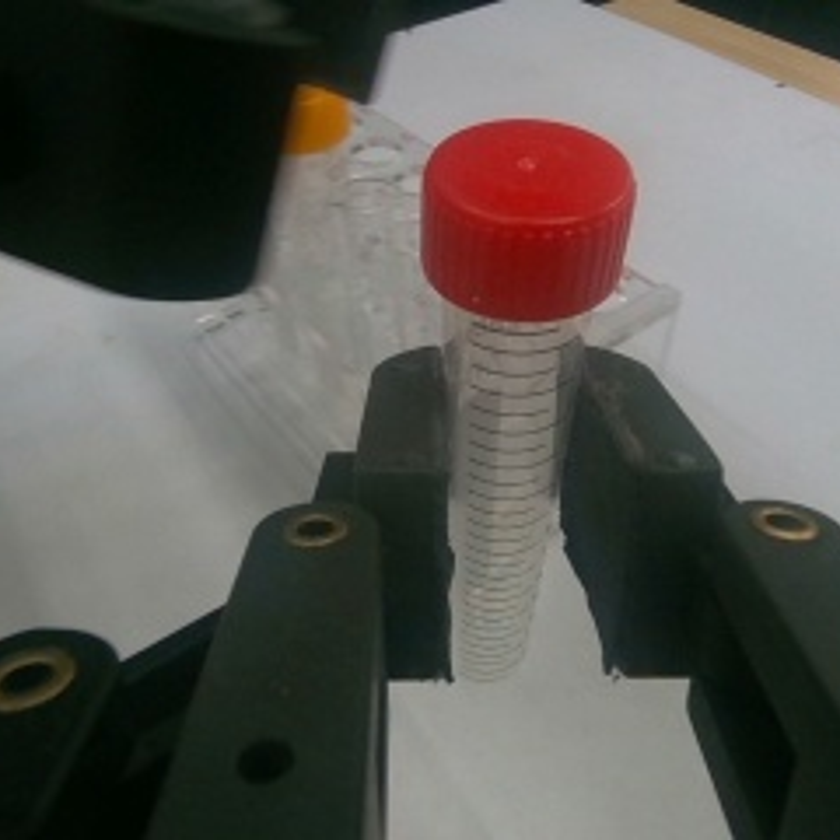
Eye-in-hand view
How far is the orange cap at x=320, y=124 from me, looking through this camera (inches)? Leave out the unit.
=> 6.3
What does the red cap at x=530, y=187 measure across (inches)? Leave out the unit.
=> 0.7
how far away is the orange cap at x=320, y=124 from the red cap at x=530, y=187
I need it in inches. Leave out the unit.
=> 4.3
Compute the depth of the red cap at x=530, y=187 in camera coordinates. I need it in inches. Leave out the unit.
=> 2.6
